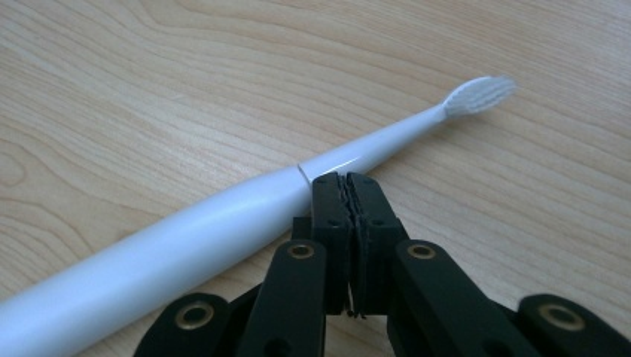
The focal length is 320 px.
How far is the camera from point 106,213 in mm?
125

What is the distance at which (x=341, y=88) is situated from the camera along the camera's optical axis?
0.456 feet

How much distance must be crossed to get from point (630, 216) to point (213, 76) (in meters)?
0.170

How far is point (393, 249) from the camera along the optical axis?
0.073 metres

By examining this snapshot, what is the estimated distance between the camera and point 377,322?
10.5cm

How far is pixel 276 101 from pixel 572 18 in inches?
5.45

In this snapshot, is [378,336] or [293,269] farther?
[378,336]

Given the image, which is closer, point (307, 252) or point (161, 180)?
point (307, 252)

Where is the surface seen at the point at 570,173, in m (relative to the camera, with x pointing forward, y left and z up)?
(0.119, -0.095, 0.002)

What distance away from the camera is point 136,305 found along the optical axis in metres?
0.087

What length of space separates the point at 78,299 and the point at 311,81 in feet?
0.367

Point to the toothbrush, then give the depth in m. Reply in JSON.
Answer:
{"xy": [223, 216], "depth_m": 0.092}

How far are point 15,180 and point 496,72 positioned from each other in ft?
0.679

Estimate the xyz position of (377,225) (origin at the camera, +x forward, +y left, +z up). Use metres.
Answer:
(0.076, -0.015, -0.011)

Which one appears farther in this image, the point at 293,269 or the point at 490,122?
the point at 490,122

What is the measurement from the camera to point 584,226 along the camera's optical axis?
0.367 ft

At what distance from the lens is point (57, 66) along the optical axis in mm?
154

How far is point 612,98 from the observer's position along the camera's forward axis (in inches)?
5.08
